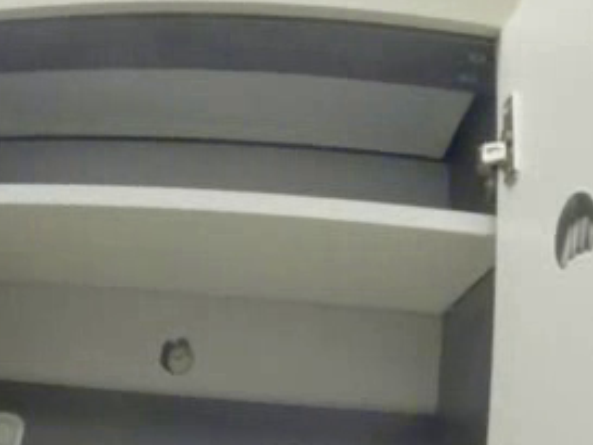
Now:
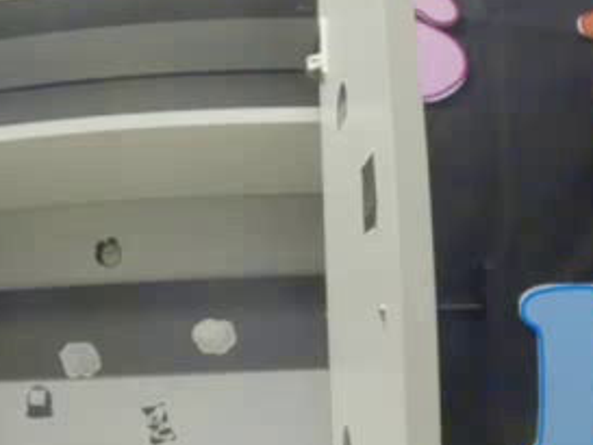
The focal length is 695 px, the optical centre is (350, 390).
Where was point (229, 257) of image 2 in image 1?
[321, 381]
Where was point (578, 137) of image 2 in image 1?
out of view
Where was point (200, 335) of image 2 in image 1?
out of view
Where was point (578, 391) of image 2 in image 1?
out of view
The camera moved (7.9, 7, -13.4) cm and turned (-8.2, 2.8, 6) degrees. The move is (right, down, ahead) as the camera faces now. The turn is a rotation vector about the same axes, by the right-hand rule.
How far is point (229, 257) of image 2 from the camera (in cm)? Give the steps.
Same point in image 1: (321, 381)
Lens distortion: too large to triangulate
Depth ≈ 80.6 cm
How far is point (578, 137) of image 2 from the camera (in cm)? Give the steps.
Same point in image 1: out of view, so can't triangulate
Depth ≈ 90.4 cm
